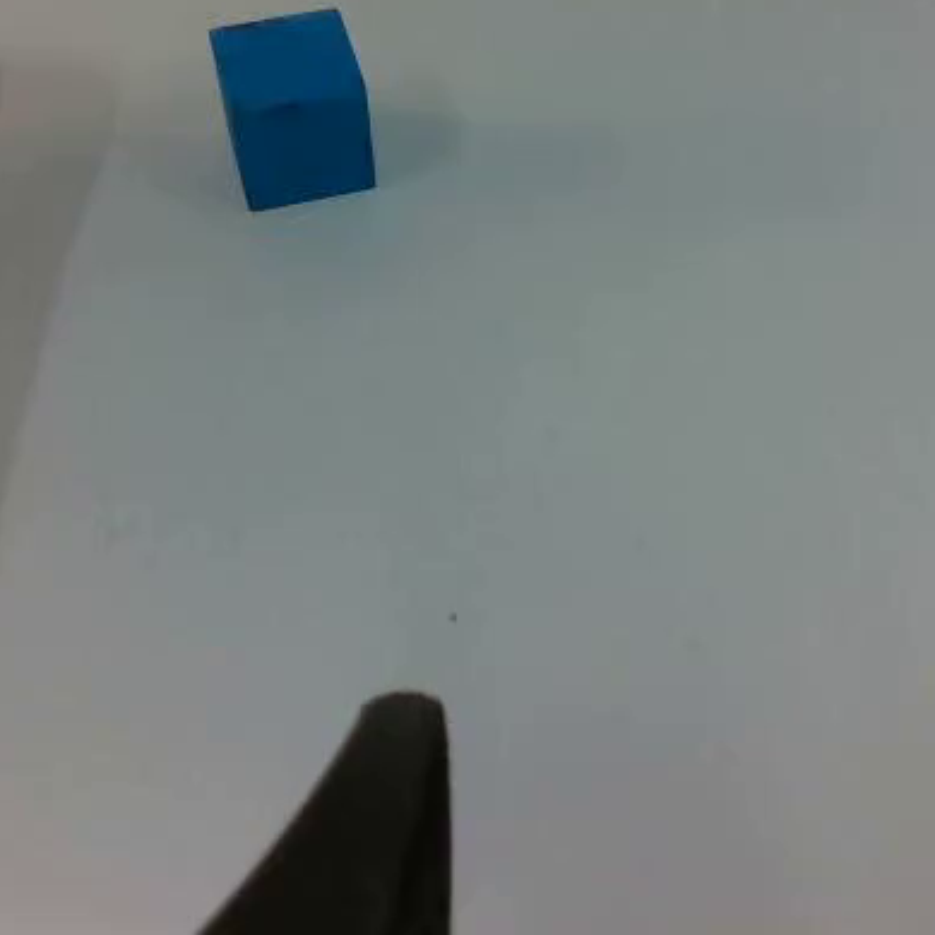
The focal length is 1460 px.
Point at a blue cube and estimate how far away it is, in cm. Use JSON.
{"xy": [292, 82], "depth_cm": 53.0}
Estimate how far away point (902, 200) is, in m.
0.561
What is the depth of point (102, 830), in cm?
40.2
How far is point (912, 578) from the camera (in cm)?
45.2
